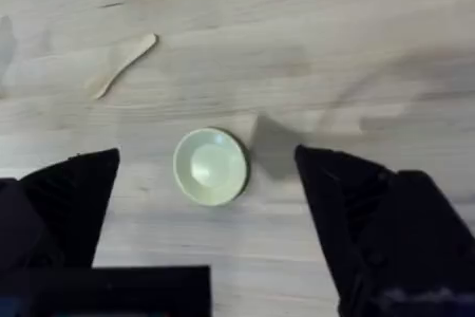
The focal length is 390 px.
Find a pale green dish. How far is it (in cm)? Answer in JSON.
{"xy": [211, 164], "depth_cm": 39.7}
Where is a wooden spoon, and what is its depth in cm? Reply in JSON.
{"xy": [120, 60], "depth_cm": 43.6}
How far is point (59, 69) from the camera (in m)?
0.472
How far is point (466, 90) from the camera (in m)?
0.313
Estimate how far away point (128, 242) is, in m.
0.449
